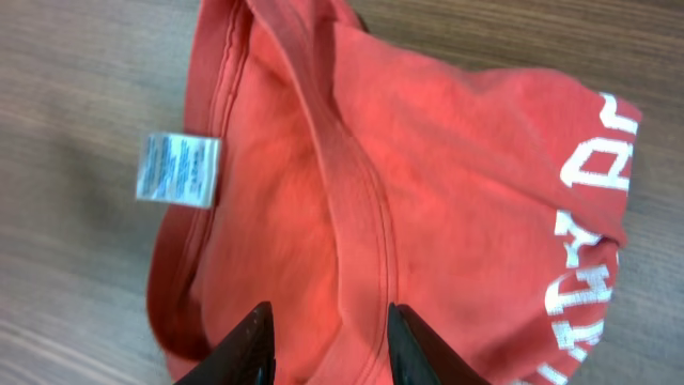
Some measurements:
The surface at [321, 240] is how far from the camera? Round it.
about 15 cm
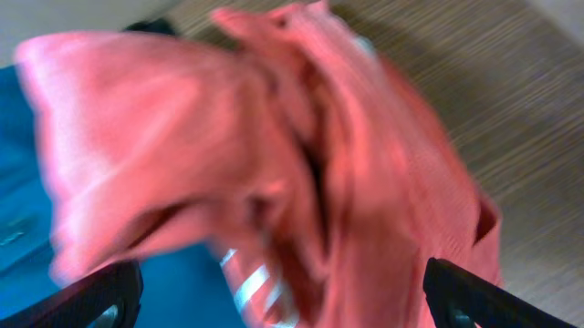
The surface at [514, 205] is how far from the camera? Round it.
about 18 cm
